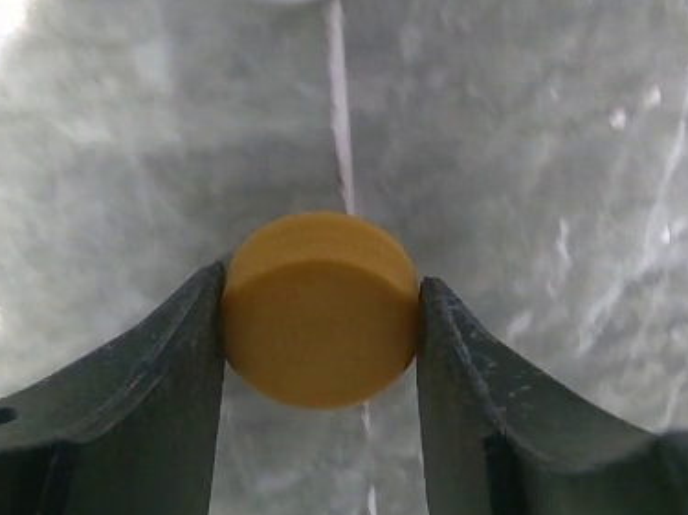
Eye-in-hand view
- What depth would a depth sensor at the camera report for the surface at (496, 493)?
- The depth is 6.4 centimeters.
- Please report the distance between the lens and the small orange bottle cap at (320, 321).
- Looks like 13.3 centimeters.
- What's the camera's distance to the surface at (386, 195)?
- I'd say 16.0 centimeters.
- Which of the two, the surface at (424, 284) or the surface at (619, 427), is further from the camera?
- Looks like the surface at (424, 284).
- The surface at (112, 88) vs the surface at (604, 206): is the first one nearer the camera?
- Yes.
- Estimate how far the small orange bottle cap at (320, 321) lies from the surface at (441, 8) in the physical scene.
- Just about 7.2 centimeters.
